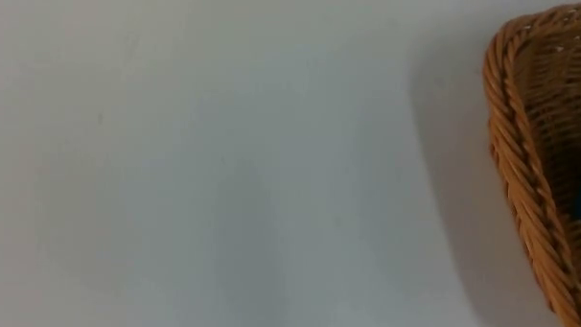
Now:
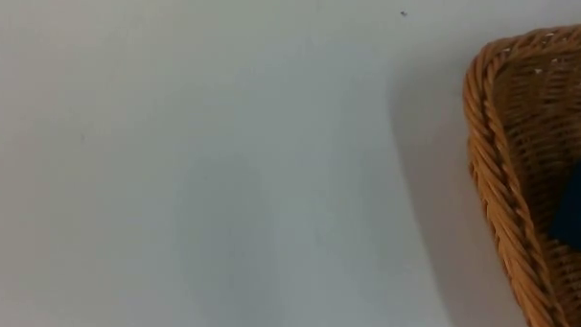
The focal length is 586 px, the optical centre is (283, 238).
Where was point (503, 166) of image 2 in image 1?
[524, 145]
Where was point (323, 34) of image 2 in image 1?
[341, 15]
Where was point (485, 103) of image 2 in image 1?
[505, 81]
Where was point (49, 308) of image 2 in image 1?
[72, 291]
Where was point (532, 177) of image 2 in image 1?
[554, 157]
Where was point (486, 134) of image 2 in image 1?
[507, 113]
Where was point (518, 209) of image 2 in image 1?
[539, 188]
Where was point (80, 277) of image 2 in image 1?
[102, 260]
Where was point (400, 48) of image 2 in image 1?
[419, 28]
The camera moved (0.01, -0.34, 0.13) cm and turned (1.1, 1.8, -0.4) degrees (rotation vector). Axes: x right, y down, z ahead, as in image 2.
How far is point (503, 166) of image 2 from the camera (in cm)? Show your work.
Same point in image 1: (524, 145)
Lens distortion: small
Without the rotation = (524, 145) rotated by (-1.1, -1.8, 0.4) degrees = (503, 159)
Disparity in y = 159 - 166 = -7 px, too small to triangulate
Depth ≈ 29.5 cm
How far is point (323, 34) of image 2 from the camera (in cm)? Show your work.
Same point in image 1: (341, 15)
Lens distortion: small
Without the rotation = (341, 15) rotated by (-1.1, -1.8, 0.4) degrees = (324, 29)
Disparity in y = 29 - 34 = -5 px, too small to triangulate
Depth ≈ 36.8 cm
